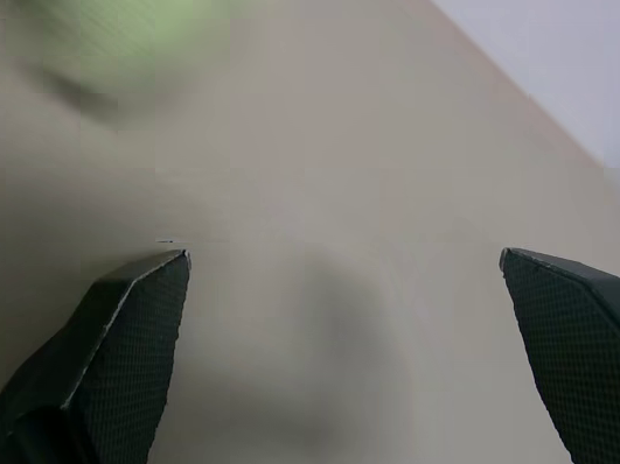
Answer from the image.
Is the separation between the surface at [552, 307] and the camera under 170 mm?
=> Yep
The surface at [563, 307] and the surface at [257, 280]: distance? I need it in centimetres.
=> About 7 cm
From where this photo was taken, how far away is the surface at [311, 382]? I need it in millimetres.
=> About 110 mm
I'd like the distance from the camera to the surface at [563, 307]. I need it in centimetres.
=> About 8 cm
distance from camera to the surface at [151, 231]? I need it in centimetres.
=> About 10 cm
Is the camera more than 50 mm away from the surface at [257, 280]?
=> Yep
